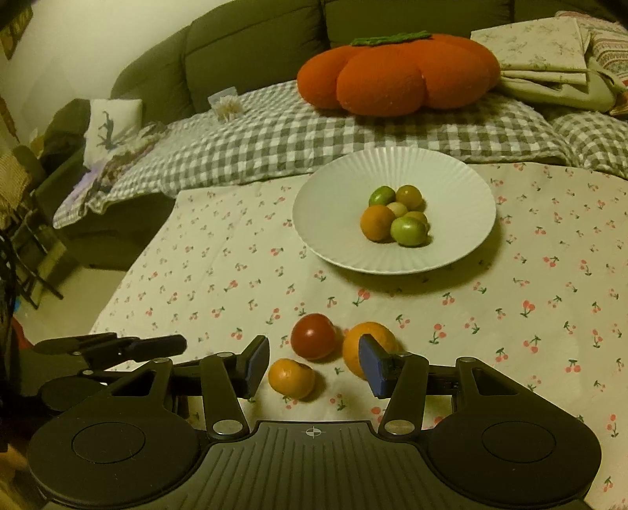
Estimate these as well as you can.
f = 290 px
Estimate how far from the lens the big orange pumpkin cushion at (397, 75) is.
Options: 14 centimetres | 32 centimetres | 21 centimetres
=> 32 centimetres
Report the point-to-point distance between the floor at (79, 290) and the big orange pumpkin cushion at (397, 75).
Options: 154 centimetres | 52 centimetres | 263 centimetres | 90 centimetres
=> 154 centimetres
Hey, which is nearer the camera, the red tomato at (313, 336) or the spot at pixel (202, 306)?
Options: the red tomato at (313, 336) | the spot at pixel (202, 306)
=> the red tomato at (313, 336)
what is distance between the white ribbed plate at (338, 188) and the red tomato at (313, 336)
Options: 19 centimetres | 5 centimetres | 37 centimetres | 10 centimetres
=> 19 centimetres
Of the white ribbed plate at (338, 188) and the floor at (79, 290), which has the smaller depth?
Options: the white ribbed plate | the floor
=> the white ribbed plate
